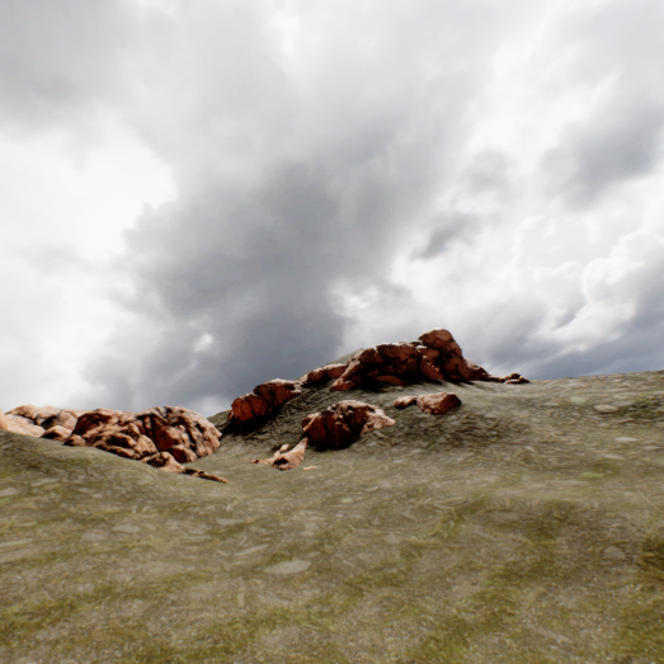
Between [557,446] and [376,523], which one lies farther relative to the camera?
[557,446]

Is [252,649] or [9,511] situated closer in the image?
[252,649]

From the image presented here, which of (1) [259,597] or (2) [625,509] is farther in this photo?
(2) [625,509]

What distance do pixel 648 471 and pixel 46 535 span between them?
81.3 ft

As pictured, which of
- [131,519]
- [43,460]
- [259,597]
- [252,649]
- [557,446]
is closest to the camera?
[252,649]

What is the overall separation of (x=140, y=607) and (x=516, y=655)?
8.95m

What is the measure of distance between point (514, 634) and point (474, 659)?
1.42m

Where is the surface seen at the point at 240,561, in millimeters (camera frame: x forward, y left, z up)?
(13283, 3139, -7895)

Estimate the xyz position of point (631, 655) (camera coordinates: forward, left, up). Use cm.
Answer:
(855, -617, -677)

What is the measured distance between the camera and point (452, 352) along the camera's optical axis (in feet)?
168

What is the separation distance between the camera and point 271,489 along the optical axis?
22.5 meters

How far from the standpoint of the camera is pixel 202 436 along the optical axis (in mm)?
36600

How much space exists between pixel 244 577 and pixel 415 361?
3276cm

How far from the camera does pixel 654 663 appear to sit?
8.30 meters

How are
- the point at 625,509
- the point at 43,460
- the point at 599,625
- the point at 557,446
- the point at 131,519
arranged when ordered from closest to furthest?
the point at 599,625
the point at 625,509
the point at 131,519
the point at 43,460
the point at 557,446

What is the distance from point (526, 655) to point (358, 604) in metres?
4.15

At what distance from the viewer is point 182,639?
8.72m

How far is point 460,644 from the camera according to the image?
924 cm

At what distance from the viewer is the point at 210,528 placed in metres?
16.1

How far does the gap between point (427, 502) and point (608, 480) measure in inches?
310

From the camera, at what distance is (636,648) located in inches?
344

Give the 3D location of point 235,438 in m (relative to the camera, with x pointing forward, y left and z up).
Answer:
(38.44, 9.47, -10.60)

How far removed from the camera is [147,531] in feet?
49.1
